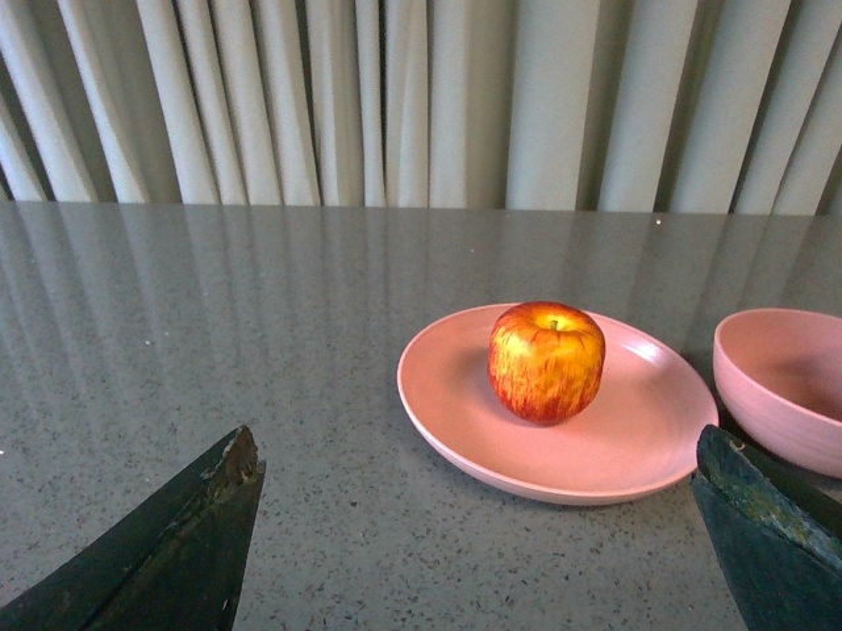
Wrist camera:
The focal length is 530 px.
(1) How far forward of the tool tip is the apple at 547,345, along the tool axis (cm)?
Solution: 17.0
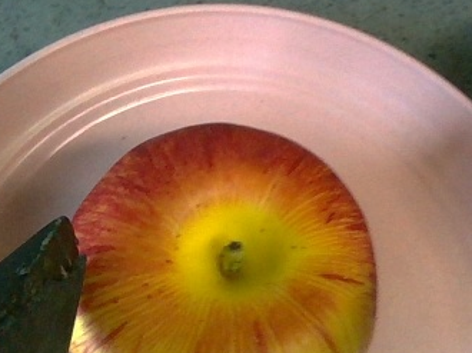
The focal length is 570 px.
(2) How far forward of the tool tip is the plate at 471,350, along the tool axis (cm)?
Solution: 2.9
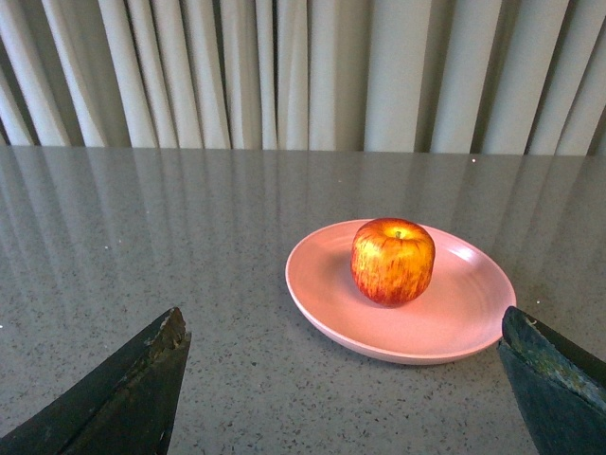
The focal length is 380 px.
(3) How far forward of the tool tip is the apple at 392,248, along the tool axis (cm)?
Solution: 17.2
